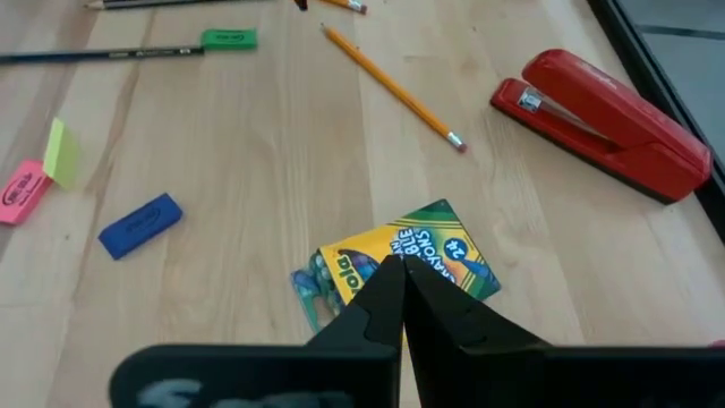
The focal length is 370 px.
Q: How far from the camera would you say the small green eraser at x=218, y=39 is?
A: About 33.1 centimeters.
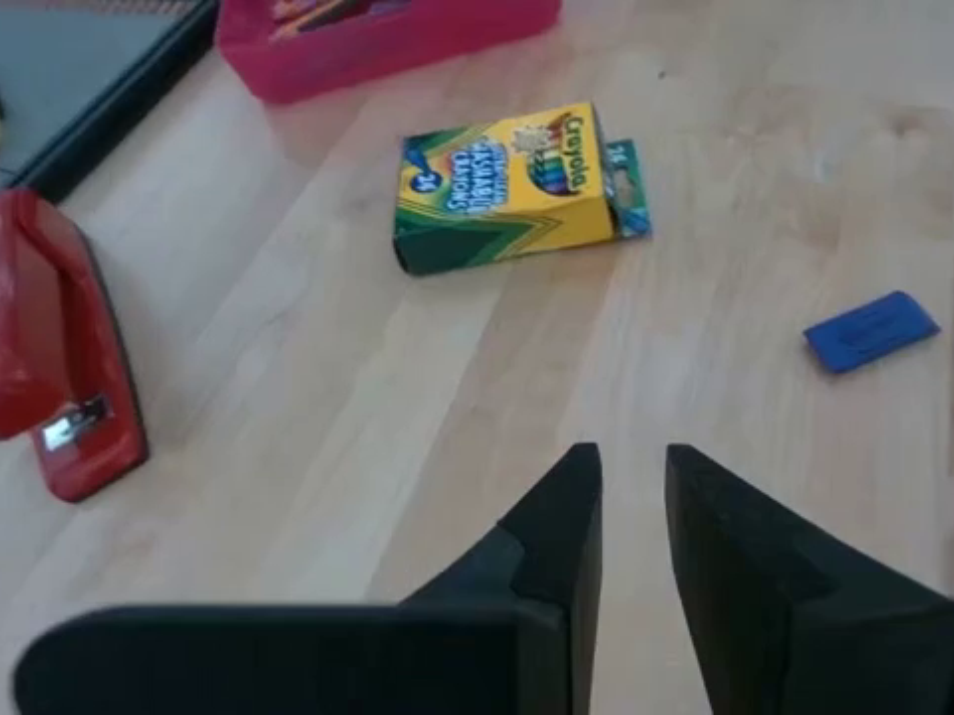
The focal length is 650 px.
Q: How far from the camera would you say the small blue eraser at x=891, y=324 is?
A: About 24.6 centimeters.
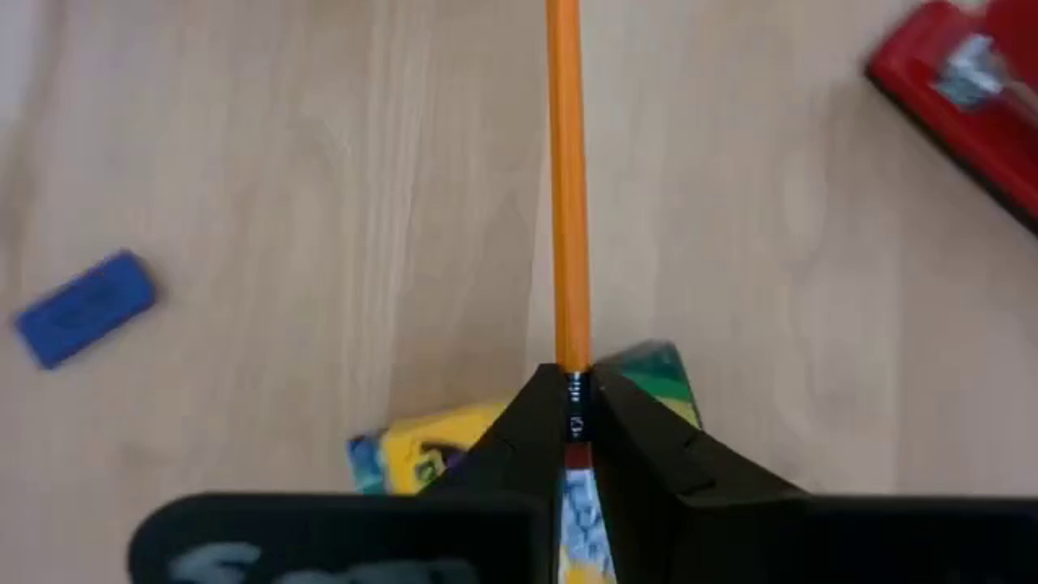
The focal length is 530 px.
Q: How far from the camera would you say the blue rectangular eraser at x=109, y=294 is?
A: About 19.0 centimeters.
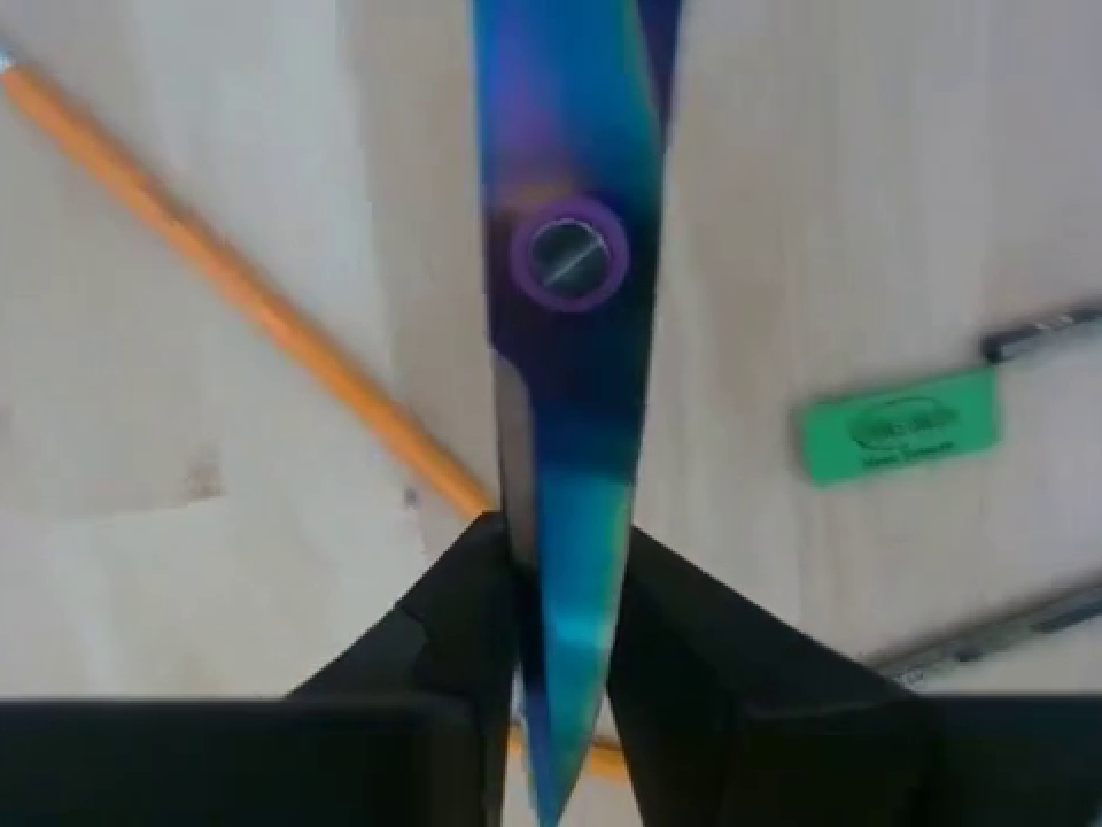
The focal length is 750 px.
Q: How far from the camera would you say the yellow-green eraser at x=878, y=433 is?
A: About 16.9 centimeters.
